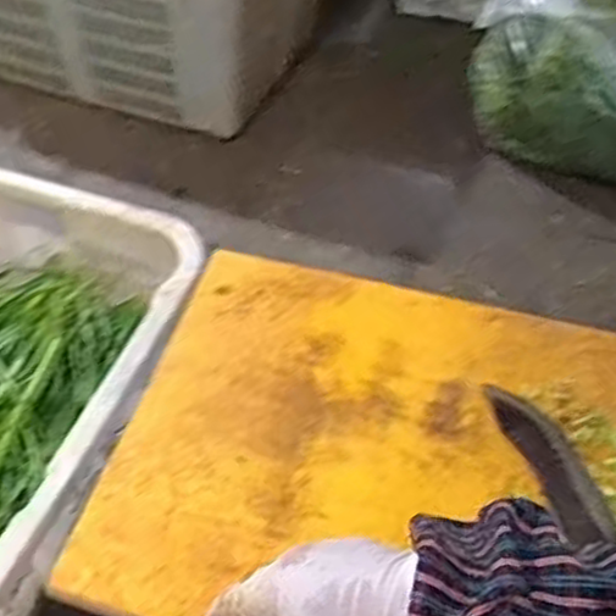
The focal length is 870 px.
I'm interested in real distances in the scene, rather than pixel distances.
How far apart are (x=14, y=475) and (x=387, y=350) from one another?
37.7 centimetres

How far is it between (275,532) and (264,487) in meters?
0.037

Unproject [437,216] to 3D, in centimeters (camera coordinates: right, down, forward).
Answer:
(24.5, -17.1, 173.1)

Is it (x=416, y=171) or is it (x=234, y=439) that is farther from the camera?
(x=416, y=171)

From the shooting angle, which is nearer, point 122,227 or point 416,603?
point 416,603

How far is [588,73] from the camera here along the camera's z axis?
144.4 cm

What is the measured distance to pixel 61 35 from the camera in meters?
1.623

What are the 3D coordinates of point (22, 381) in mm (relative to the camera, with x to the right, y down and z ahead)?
(-291, 74, 870)

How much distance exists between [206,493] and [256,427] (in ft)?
0.234

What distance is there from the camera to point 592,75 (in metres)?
1.441

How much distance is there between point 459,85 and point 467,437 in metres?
1.109

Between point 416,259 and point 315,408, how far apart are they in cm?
73.6

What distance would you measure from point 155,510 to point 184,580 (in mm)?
64

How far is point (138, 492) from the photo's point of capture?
0.645 metres

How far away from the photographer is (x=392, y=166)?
5.740 ft

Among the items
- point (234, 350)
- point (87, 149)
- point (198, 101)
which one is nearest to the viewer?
point (234, 350)

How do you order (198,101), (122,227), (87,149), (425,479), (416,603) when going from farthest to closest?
(87,149)
(198,101)
(122,227)
(425,479)
(416,603)

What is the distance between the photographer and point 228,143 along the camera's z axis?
5.289ft

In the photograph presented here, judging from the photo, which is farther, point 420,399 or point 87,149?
point 87,149

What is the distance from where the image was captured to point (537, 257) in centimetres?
158.6

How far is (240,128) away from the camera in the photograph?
1607 millimetres

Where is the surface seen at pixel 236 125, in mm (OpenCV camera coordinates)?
(-131, -323, 1604)

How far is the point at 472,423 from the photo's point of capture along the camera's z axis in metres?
0.703
